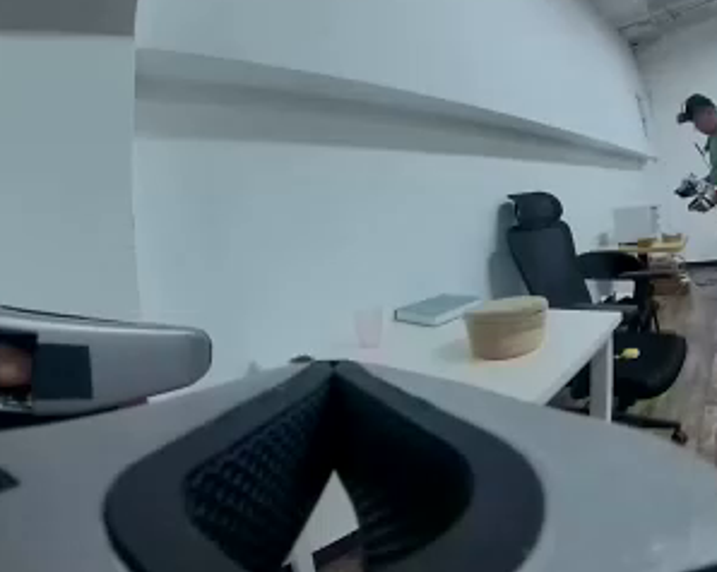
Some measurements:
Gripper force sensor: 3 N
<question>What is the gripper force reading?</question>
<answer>3 N</answer>
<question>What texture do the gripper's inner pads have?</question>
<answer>A bumpy, grid-like texture</answer>
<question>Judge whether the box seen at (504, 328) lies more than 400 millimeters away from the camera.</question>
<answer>Yes.</answer>
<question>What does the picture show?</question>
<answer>A gripper's black-edged fingers are in front of a white table holding a tan basket-like container, a book and a pinkish cup, with a black office chair and a person in a cap in the background.</answer>
